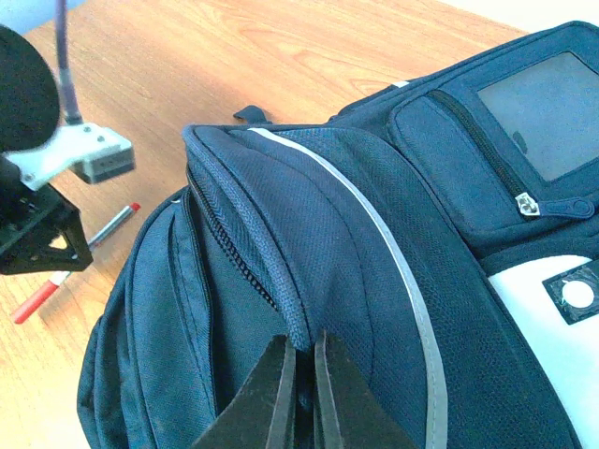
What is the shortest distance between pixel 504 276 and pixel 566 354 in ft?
0.149

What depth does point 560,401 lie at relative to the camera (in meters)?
0.163

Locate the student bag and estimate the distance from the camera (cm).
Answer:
(393,281), 13.9 cm

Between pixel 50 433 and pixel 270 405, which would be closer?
pixel 270 405

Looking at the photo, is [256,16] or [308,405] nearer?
[308,405]

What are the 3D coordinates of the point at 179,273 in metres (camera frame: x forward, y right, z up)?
(0.205, -0.068, -0.028)

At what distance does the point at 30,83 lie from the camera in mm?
180

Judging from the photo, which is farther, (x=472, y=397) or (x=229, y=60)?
(x=229, y=60)

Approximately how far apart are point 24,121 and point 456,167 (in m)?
0.237

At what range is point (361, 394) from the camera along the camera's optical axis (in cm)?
6.3

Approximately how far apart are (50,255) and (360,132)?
25.6 centimetres

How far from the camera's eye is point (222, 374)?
18.6 centimetres

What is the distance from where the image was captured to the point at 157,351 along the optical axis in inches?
7.72

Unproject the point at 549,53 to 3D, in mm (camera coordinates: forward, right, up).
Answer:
(252, 174, 118)

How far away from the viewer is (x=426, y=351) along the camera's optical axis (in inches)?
5.37

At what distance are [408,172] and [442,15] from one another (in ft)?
1.271

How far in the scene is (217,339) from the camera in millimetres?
191

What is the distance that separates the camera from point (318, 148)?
0.202 m
